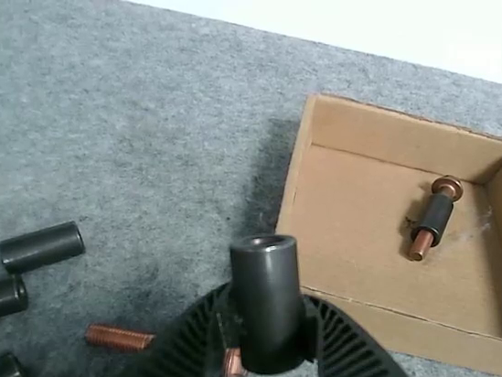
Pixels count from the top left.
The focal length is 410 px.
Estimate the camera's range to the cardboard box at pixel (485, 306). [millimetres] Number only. 237
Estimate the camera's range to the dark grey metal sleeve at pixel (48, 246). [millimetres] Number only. 199
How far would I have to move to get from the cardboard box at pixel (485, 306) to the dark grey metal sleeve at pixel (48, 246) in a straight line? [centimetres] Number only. 23
